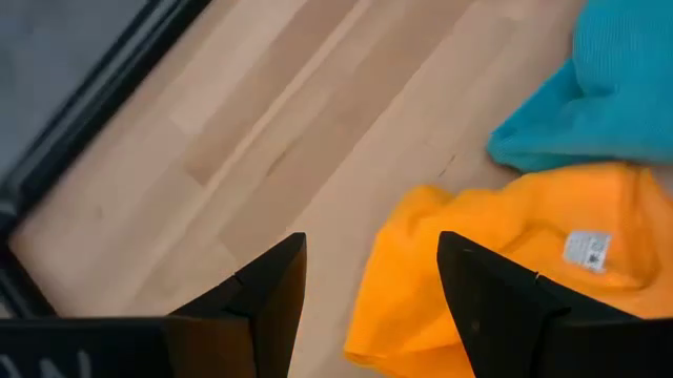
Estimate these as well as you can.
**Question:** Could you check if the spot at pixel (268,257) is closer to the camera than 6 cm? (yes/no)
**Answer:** No

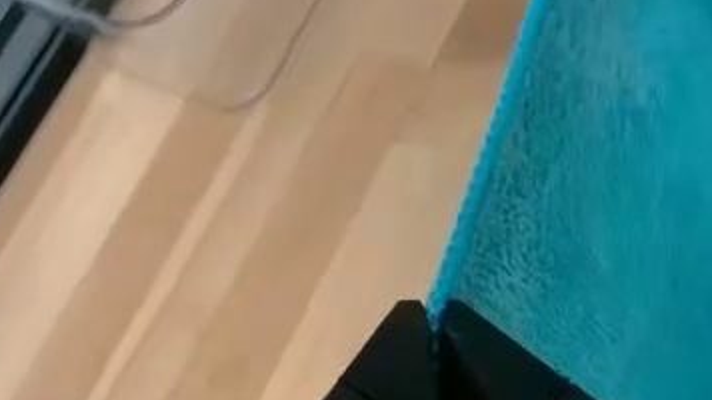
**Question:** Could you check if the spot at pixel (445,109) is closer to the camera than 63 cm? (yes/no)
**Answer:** Yes

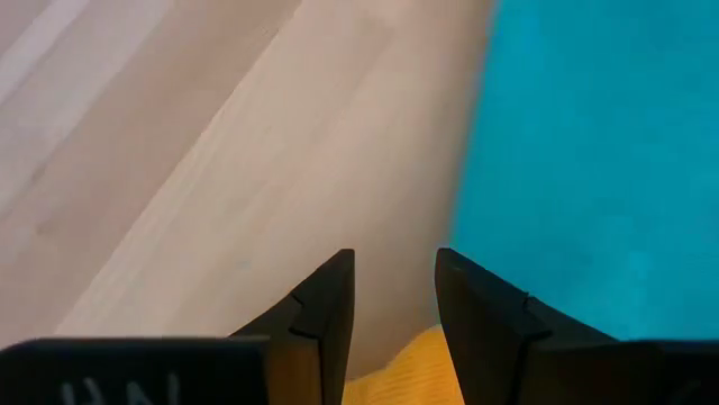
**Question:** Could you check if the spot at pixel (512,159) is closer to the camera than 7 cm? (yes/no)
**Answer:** No

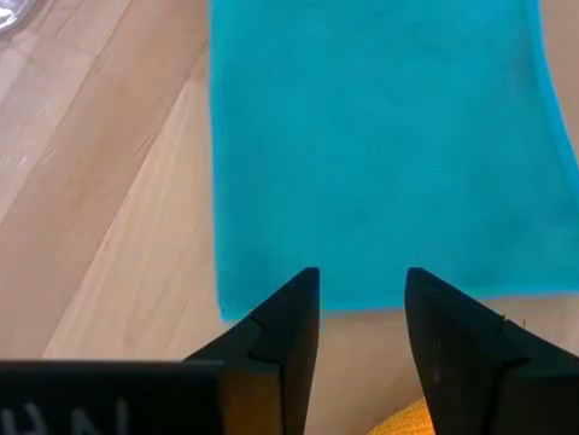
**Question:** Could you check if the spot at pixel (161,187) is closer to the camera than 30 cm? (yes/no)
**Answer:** Yes

